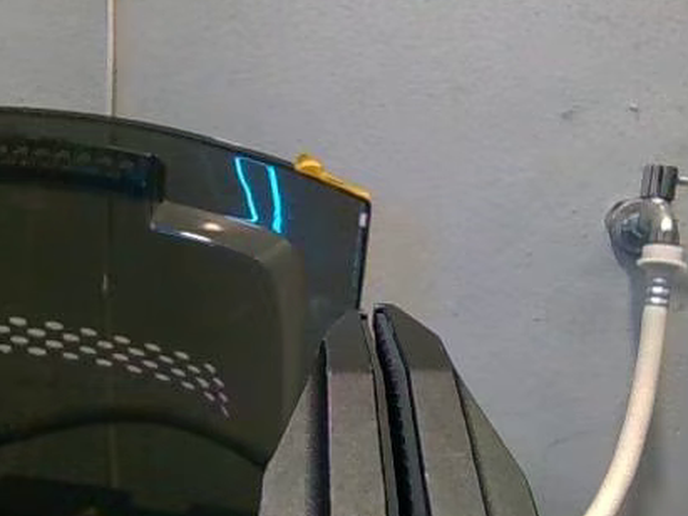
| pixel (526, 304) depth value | 609 millimetres |
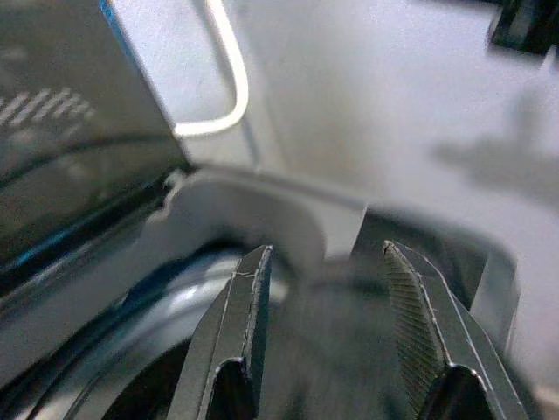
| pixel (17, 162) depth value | 336 millimetres |
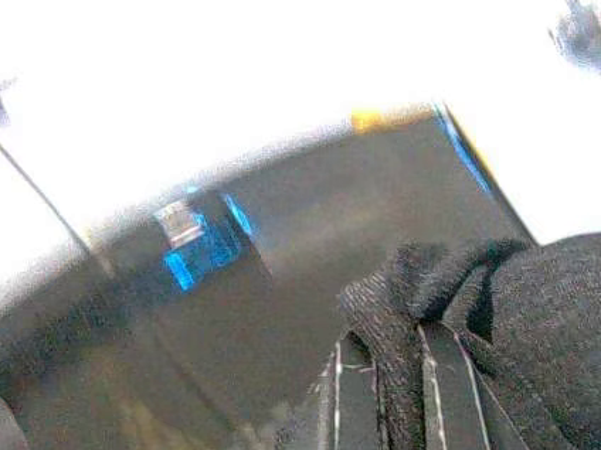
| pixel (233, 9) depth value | 519 millimetres |
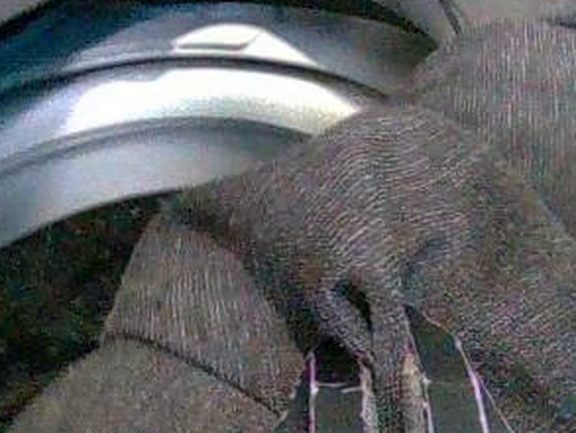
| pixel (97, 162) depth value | 452 millimetres |
